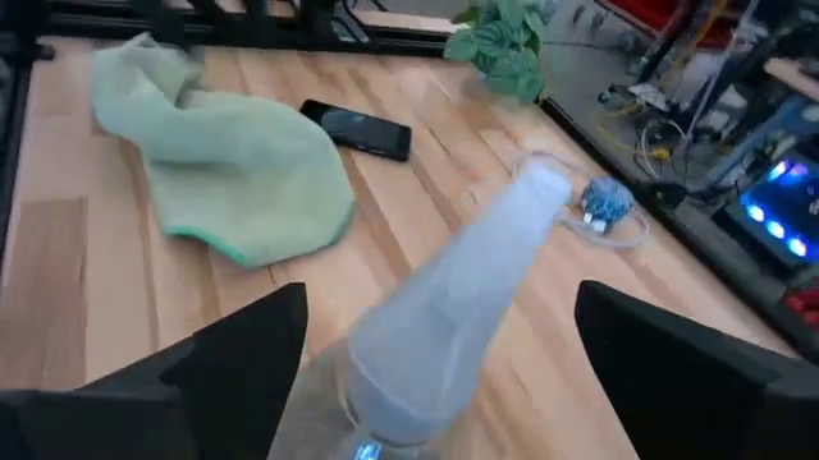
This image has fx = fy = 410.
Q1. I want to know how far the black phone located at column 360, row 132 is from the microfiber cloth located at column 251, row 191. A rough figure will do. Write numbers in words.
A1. one hundred seventy-four millimetres

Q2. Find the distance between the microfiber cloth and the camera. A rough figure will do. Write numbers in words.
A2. four hundred twenty-six millimetres

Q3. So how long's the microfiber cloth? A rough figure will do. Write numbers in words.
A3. two hundred fifty-eight millimetres

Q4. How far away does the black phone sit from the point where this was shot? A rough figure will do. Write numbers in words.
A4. five hundred forty millimetres

